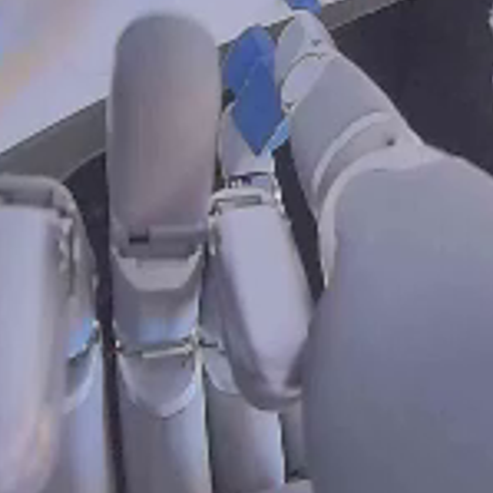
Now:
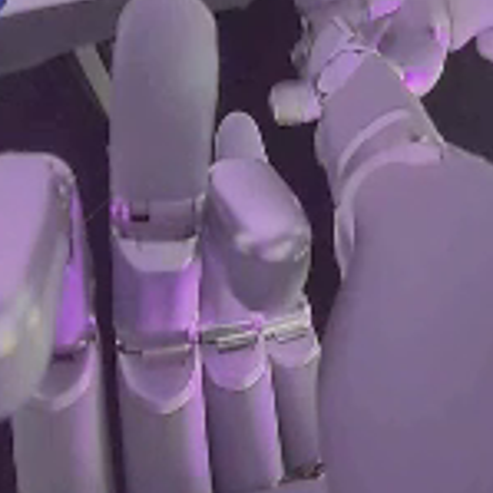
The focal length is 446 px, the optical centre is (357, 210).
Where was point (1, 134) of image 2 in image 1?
hidden
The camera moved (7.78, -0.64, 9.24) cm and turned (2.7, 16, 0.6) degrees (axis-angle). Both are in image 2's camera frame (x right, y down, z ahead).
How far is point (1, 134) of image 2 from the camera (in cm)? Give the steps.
Match in image 1: hidden, so can't triangulate
Estimated depth ≈ 60.3 cm
